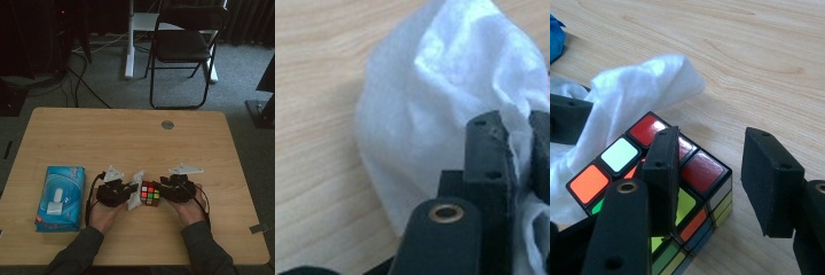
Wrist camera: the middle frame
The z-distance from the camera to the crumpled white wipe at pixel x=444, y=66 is 9.8 centimeters.
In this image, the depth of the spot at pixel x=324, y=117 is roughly 17.5 centimeters.
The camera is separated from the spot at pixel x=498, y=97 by 8.9 centimeters.
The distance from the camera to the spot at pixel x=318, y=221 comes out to 14.9 centimeters.
